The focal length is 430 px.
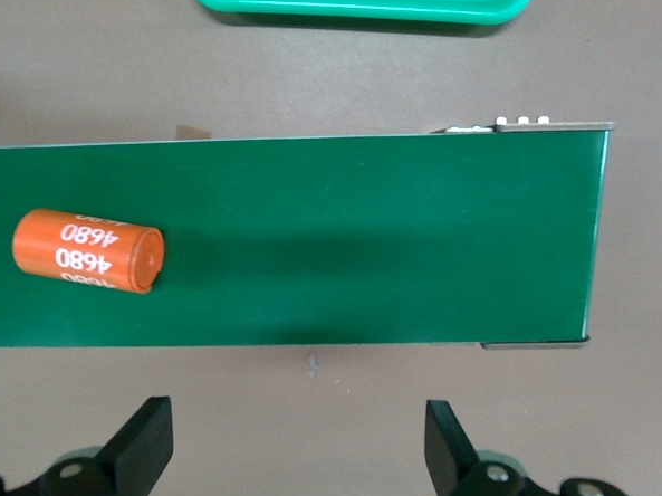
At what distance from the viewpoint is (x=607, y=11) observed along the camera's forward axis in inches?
13.05

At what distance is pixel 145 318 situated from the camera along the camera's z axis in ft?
1.04

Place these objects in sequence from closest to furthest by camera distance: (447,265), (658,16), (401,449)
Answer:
(447,265) → (658,16) → (401,449)

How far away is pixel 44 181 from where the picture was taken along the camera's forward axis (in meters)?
0.30

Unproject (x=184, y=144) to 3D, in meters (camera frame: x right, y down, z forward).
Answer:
(-0.099, -0.070, 0.292)

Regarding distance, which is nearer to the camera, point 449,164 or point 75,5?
point 449,164

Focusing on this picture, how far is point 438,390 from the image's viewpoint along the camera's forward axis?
403mm

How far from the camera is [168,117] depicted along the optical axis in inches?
14.10

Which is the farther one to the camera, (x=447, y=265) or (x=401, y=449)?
(x=401, y=449)

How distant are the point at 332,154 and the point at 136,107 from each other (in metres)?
0.18

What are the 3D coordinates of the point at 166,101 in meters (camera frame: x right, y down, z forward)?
(-0.135, -0.121, 0.355)

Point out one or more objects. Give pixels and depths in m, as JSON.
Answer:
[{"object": "shallow green plastic tray", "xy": [361, 9], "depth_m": 0.312}]

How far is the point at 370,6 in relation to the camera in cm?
31.2

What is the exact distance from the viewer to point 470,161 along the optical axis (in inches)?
11.40

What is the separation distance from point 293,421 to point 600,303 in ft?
0.99

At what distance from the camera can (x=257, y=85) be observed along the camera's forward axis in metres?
0.35

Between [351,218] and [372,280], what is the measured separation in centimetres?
4.7

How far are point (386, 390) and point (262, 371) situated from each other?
0.12 metres
